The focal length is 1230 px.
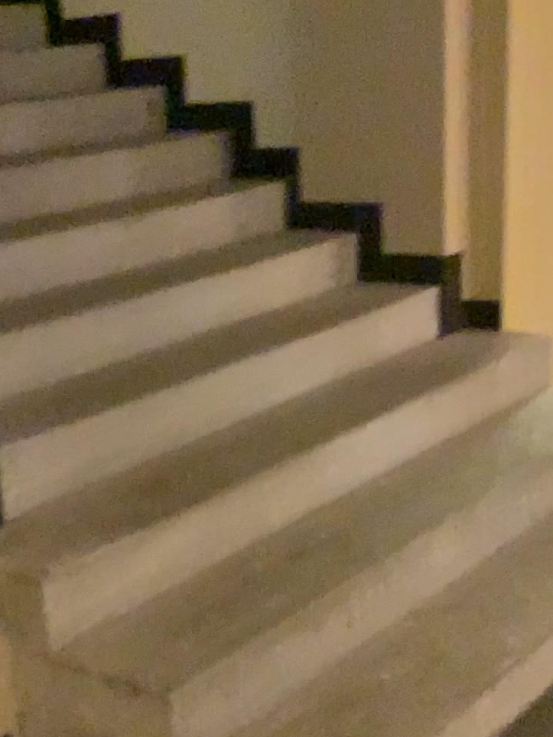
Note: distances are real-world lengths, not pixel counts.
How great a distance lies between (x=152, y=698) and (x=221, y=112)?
8.70 feet

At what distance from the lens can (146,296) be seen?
139 inches

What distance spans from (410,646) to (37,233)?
1758mm

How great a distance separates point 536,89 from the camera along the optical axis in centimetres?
422

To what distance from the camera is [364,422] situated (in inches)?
130

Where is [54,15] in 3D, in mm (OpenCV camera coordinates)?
(-838, -1325, 4730)

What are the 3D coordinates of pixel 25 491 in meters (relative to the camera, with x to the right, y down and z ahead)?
(-0.53, 0.26, 2.60)

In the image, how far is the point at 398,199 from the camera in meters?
3.97

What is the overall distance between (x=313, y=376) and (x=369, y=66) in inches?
41.6

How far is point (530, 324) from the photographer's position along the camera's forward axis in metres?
4.33

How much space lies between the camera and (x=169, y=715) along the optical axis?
85.7 inches

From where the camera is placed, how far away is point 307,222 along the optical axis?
13.3 feet

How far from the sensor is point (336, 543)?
2.80 m

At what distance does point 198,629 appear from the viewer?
2407mm

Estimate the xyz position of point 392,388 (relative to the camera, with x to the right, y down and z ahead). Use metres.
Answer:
(0.33, 0.06, 3.58)
